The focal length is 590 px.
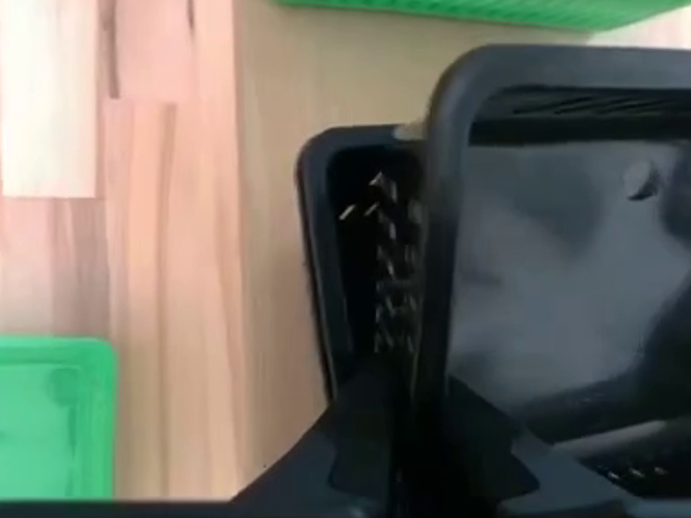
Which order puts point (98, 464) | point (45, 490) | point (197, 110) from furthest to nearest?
point (197, 110) > point (45, 490) > point (98, 464)

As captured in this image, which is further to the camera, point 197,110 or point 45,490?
point 197,110

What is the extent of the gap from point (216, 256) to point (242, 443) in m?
0.098

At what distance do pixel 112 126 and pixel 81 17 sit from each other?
0.056 meters

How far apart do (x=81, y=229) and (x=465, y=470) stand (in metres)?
0.261

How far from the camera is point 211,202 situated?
0.998 feet

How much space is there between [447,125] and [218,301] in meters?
0.242

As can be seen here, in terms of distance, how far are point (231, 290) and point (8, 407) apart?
116 millimetres

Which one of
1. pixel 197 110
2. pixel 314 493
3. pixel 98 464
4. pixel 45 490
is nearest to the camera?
pixel 314 493

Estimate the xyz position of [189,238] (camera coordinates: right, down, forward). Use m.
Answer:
(-0.079, -0.010, 0.299)

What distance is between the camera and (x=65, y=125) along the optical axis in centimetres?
28.4

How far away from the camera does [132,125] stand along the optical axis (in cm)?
29.4

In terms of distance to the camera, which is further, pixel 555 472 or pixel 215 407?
pixel 215 407

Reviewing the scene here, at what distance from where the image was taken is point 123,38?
0.971ft

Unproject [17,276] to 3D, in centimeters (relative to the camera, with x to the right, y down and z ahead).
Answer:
(-15.3, 0.8, 27.1)

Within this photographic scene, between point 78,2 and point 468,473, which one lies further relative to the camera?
point 78,2

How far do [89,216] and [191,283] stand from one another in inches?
2.30

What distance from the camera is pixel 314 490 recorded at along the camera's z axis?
0.192 ft

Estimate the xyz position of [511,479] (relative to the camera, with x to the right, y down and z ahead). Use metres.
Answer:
(0.018, 0.023, 0.061)

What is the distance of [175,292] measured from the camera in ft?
0.967

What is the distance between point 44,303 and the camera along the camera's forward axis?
274 millimetres

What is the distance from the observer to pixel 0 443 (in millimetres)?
264

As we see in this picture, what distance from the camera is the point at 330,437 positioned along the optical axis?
0.071 m
